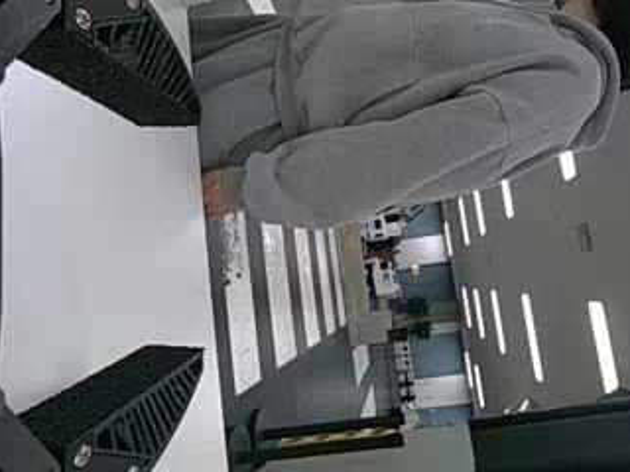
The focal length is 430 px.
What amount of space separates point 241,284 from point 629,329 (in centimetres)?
299.3

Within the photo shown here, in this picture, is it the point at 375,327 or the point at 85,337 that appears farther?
the point at 375,327

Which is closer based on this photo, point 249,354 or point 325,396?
point 249,354

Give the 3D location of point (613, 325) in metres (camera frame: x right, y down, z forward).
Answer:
(2.527, 0.764, 3.369)

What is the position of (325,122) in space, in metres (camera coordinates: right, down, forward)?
(0.018, -0.174, 0.658)

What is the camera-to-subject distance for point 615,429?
51.12 inches

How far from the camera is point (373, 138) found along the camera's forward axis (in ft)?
1.902

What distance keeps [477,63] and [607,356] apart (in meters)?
3.983

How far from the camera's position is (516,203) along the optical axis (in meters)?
5.835

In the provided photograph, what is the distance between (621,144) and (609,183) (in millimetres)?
366

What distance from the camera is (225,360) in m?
2.361

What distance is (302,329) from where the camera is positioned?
3.954 m

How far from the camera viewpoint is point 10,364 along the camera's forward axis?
329mm

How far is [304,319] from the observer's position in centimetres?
405.2

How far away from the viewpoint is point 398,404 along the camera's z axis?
1279.5 cm

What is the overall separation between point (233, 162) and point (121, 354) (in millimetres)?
372

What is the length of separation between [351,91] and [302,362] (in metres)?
3.435

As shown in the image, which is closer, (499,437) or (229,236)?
(499,437)

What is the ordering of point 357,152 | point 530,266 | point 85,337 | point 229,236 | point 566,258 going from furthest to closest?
1. point 530,266
2. point 566,258
3. point 229,236
4. point 357,152
5. point 85,337

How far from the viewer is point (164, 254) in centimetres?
54.4

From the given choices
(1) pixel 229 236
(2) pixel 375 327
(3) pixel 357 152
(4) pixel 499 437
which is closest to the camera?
(3) pixel 357 152

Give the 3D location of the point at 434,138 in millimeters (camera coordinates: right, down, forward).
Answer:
(161, -132, 564)

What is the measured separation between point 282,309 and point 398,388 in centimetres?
1062.8
